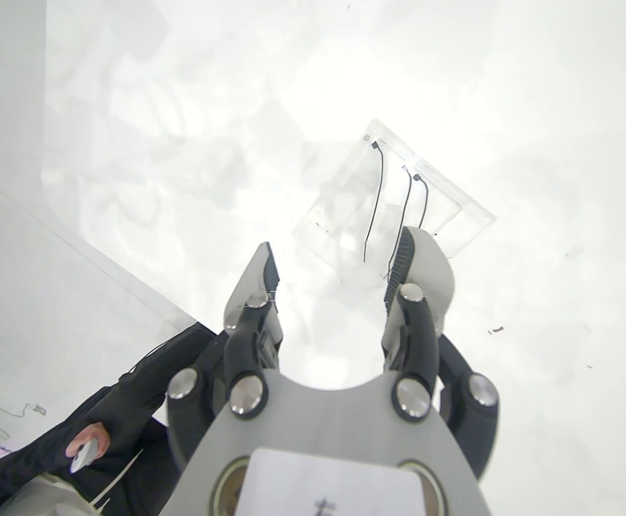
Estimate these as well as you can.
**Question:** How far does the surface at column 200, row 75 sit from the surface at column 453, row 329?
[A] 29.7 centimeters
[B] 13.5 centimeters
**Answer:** A

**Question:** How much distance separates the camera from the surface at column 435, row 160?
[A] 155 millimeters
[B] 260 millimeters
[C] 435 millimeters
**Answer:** A

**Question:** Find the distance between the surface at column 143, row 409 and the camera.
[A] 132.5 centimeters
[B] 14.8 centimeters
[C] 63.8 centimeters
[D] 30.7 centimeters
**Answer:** C

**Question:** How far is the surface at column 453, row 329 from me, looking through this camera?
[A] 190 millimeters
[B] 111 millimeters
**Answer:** A

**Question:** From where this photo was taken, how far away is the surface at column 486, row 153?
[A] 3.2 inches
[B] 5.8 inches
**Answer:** B

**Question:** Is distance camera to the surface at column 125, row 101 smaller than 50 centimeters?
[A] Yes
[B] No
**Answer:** A

